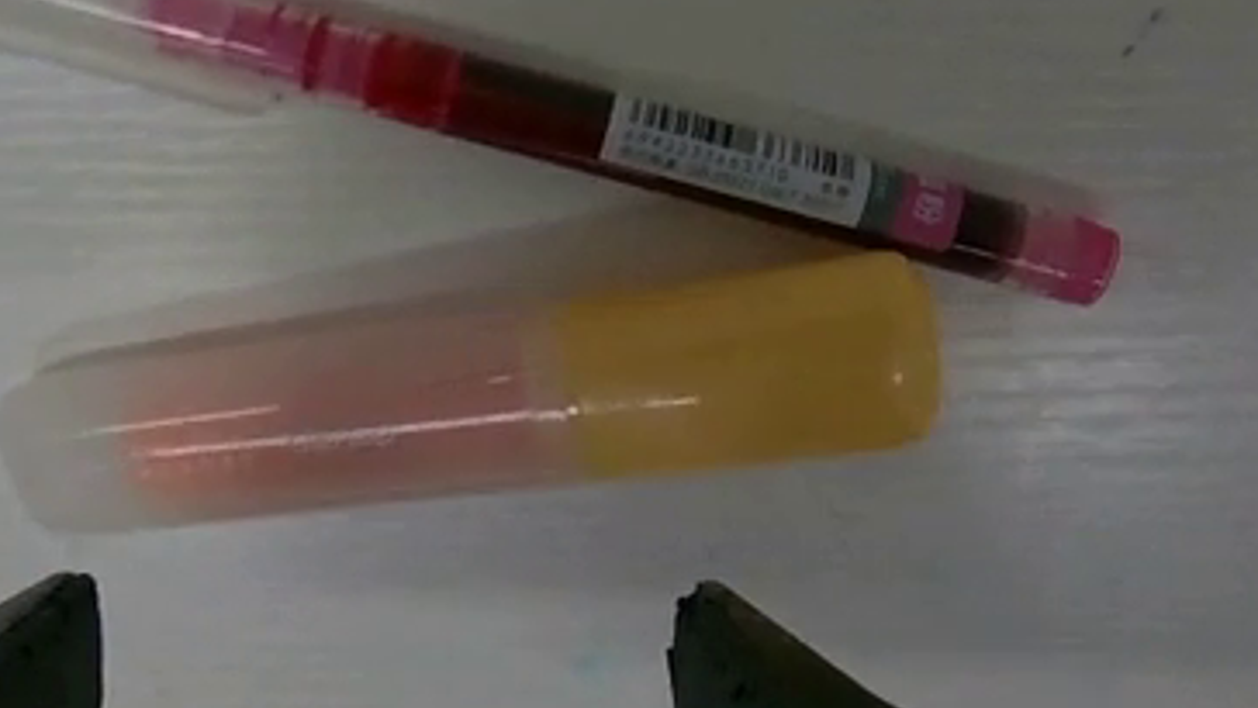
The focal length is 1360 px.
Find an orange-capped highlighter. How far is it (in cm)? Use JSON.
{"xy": [800, 360], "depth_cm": 14.9}
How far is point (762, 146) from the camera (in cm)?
14.8
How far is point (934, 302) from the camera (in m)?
0.16
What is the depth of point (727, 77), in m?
0.15
